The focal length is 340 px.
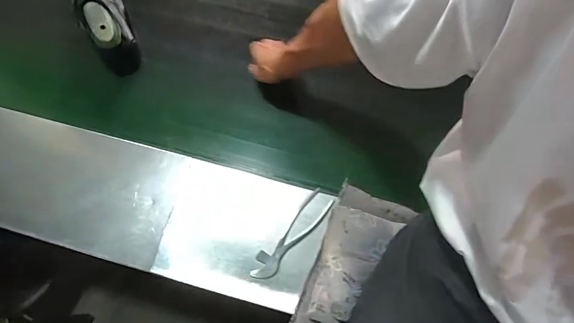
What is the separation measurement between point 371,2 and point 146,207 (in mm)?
527

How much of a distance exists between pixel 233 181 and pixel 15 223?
40.4 centimetres

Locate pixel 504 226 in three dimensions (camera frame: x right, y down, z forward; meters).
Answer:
(0.177, 0.053, 0.281)

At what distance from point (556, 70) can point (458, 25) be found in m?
0.069

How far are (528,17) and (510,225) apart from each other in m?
0.166

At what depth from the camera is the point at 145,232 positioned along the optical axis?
0.629 metres

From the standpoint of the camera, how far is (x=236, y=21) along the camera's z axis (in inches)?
31.67

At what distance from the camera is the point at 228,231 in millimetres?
635

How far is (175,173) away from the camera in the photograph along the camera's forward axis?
26.42 inches

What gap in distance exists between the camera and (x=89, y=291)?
1.229 meters

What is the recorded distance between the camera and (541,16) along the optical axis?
0.573 feet

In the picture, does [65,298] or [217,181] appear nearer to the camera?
[217,181]

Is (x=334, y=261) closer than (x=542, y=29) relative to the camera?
No

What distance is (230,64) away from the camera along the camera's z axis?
766 millimetres

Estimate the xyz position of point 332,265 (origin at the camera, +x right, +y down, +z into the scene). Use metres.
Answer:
(0.072, 0.166, 0.549)

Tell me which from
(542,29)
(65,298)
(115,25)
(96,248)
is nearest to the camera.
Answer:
(542,29)

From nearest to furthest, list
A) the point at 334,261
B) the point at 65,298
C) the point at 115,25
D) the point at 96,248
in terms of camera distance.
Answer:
the point at 334,261 < the point at 96,248 < the point at 115,25 < the point at 65,298

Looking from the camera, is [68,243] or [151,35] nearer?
[68,243]

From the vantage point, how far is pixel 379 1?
0.323 m

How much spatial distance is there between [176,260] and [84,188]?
9.37 inches

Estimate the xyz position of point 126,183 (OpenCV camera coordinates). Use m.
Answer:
(-0.312, 0.042, 0.668)

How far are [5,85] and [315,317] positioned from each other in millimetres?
1106

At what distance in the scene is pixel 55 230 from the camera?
0.627m
